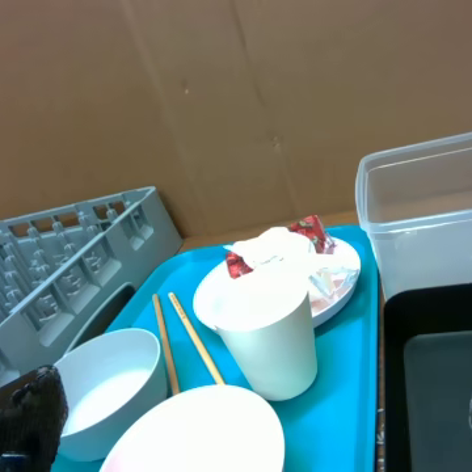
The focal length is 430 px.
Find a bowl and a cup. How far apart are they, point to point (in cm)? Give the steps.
Bowl: pixel (210, 430), depth ≈ 31.0 cm
Cup: pixel (265, 325), depth ≈ 30.1 cm
Difference in the image plane ≈ 8.9 cm
Depth difference = 31.0 − 30.1 = 0.9 cm
Total distance = √(difference in the image plane² + depth difference²) = √(8.9² + 0.9²) = 8.9 cm
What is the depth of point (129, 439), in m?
0.291
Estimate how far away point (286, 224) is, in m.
0.662
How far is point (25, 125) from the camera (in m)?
0.686
